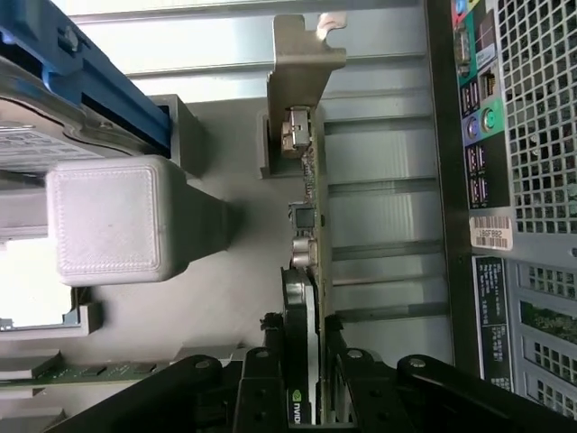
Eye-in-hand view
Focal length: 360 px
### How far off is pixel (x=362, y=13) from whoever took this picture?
0.225 m

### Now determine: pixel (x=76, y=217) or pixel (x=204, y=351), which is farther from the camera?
pixel (x=204, y=351)

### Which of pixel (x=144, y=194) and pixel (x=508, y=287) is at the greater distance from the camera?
pixel (x=508, y=287)

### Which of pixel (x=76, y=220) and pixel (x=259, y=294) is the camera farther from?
pixel (x=259, y=294)

